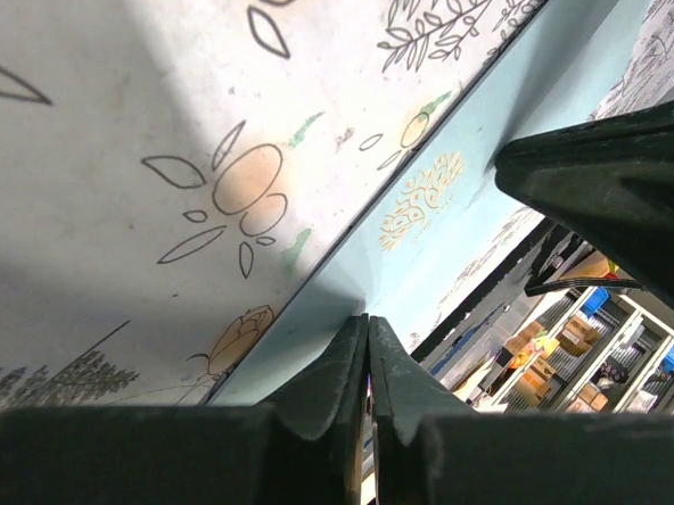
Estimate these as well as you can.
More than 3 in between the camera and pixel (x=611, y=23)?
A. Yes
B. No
A
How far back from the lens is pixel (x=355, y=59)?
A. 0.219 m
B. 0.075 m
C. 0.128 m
B
